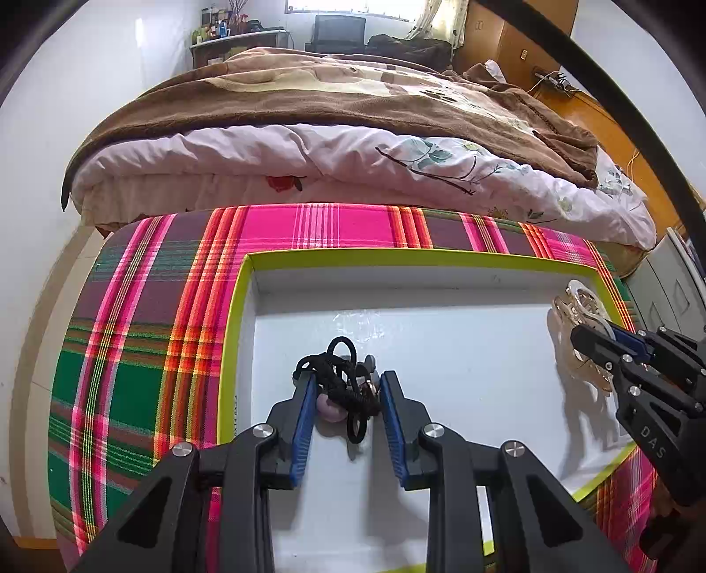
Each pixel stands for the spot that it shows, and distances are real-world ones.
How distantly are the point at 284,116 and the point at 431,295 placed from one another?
0.45 meters

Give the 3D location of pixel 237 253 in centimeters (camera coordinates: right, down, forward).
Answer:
(-7.8, -3.8, 17.3)

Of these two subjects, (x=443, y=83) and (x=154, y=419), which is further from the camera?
(x=443, y=83)

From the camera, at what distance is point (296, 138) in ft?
1.28

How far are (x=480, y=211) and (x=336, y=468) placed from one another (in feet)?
1.66

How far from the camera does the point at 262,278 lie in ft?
0.47

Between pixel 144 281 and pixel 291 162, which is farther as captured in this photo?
pixel 291 162

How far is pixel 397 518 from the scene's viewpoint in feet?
0.33

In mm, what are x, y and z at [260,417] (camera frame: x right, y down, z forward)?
(-43, 53, 120)

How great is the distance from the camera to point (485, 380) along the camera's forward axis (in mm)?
141

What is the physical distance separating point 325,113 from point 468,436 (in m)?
0.53

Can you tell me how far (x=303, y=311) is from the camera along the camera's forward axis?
15.3cm

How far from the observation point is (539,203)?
1.452 feet

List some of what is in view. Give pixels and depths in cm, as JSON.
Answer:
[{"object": "plaid desk", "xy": [146, 353], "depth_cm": 12.8}, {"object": "green-rimmed tray", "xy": [336, 259], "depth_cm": 14.3}]

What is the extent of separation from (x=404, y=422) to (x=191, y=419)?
0.353 feet

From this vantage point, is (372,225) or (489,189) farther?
(489,189)

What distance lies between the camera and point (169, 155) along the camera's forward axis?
1.121 feet

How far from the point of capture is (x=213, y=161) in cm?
37.2
